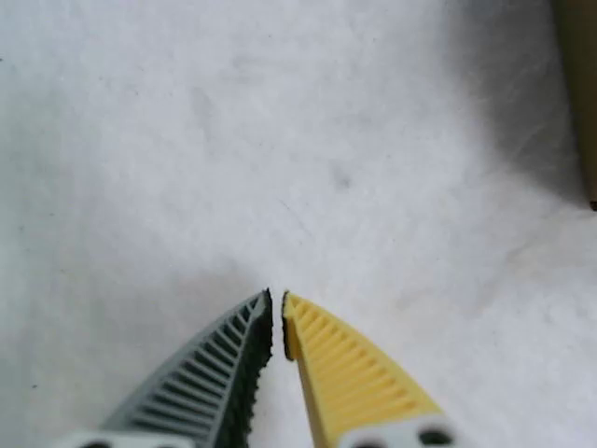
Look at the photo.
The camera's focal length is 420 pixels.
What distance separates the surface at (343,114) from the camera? Maybe 17.9 cm.
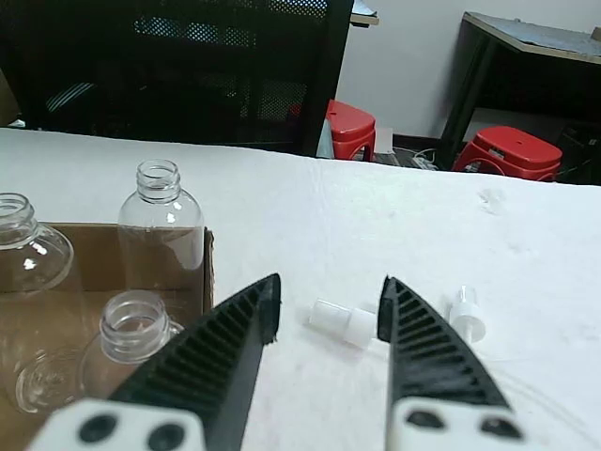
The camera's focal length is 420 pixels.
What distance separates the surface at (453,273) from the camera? Maybe 39.4 cm.
